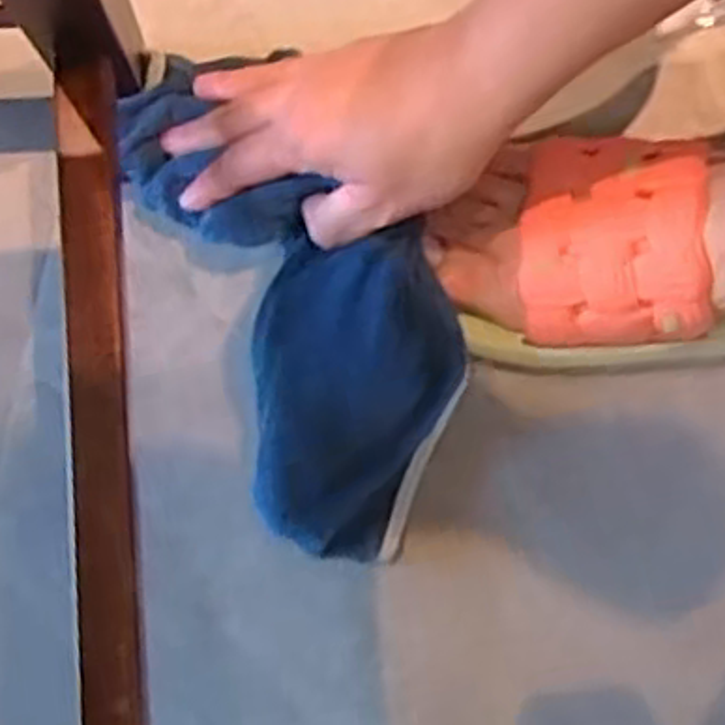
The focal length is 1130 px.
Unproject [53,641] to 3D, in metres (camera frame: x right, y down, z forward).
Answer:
(-0.135, 0.121, 0.496)

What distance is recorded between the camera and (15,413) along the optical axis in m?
0.51

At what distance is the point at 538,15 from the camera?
15.82 inches

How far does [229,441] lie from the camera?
53.1 centimetres

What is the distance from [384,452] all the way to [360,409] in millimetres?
26

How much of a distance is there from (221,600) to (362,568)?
6.5 centimetres

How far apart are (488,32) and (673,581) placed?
261 mm

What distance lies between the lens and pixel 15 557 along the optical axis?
0.50 meters

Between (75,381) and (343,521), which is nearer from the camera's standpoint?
(75,381)

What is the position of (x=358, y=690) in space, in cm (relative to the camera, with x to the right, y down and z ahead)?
(-0.3, 14.3, 51.4)

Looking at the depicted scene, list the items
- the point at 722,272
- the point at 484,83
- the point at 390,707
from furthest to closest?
the point at 390,707 → the point at 722,272 → the point at 484,83

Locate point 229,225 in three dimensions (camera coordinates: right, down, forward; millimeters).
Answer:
(-60, -61, 498)

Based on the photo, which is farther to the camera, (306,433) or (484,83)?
(306,433)

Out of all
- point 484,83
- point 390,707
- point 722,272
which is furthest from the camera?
point 390,707

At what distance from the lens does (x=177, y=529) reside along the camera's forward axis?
520mm

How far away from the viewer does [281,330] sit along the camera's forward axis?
47.9 cm

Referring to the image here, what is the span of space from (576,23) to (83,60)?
0.21 metres

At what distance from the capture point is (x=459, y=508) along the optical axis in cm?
52.3

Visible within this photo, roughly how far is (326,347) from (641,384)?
0.16m

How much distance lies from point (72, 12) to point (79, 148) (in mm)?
58

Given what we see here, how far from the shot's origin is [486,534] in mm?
523

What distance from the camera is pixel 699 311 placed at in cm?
48.8

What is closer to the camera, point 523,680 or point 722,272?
point 722,272
